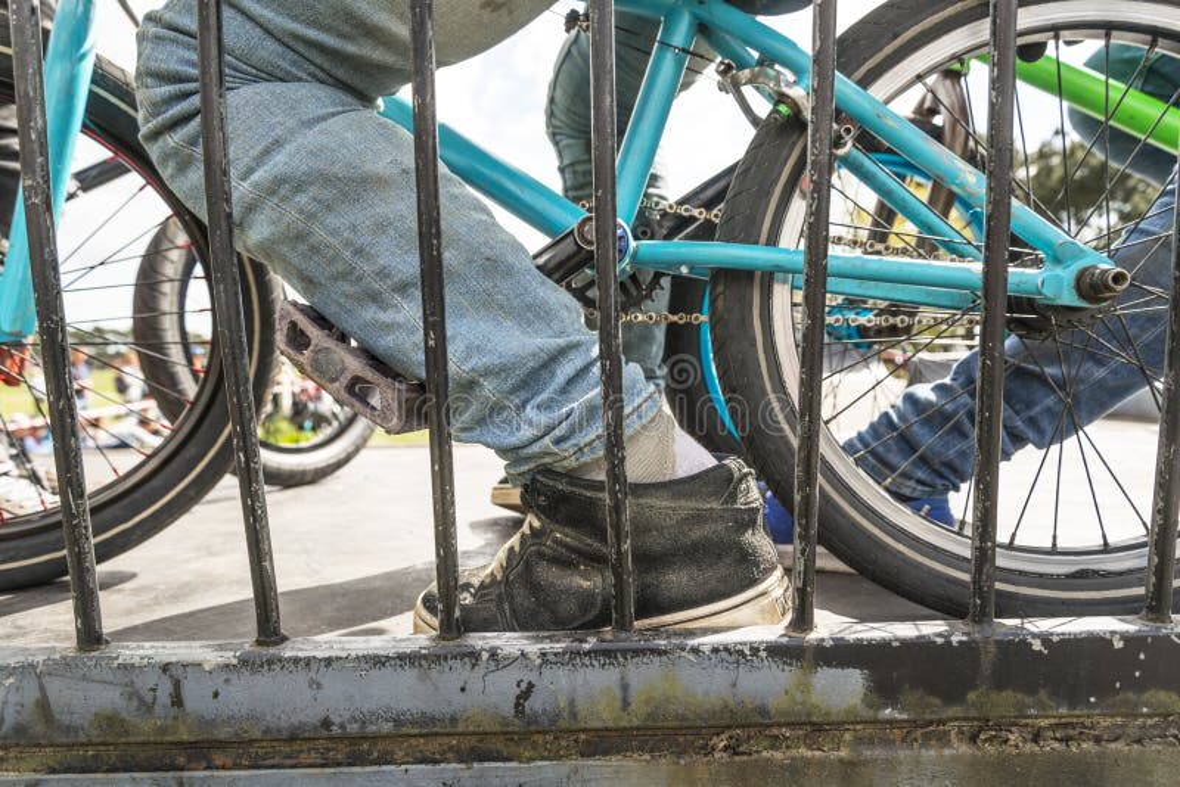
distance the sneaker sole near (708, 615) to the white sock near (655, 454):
10.9 centimeters
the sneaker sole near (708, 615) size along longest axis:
24.5 centimeters
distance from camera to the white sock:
55.7 centimeters
